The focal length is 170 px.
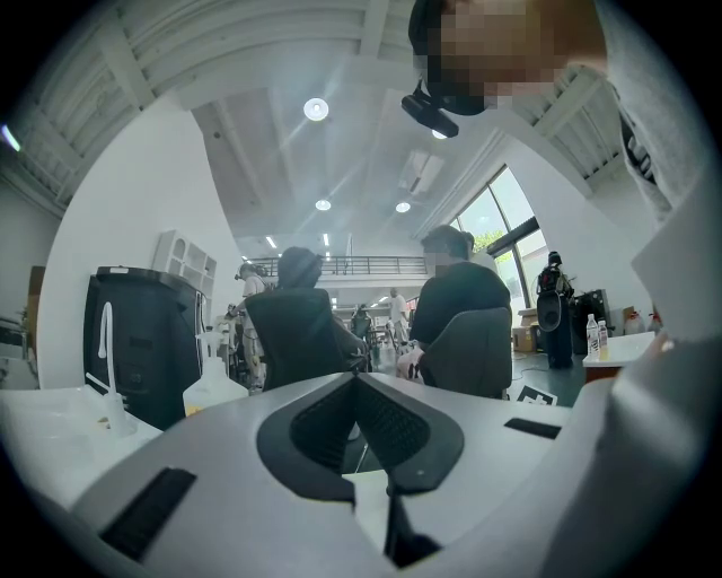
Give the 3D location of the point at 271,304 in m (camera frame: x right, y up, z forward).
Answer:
(-0.376, -0.068, 0.687)

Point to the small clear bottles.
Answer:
(595, 335)

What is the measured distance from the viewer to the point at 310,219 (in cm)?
587.9

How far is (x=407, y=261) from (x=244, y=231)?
672.0 centimetres

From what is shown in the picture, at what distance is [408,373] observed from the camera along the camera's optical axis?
94.6 cm

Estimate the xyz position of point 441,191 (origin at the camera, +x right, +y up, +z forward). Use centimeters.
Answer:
(266.1, 309.7, 464.1)

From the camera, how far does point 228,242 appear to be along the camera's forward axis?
8.929 ft

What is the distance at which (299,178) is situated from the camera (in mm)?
4558

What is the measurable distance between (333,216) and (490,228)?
5063 mm

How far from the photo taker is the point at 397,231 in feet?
21.497

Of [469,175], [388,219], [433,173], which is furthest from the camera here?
[388,219]

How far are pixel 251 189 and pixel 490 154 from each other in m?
6.997

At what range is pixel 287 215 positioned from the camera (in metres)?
5.628

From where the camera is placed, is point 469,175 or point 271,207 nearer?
point 469,175

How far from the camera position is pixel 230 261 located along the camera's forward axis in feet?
9.254

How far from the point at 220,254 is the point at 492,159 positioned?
6.365 meters

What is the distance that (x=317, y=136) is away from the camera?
11.472ft

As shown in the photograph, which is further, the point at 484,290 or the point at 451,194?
the point at 451,194
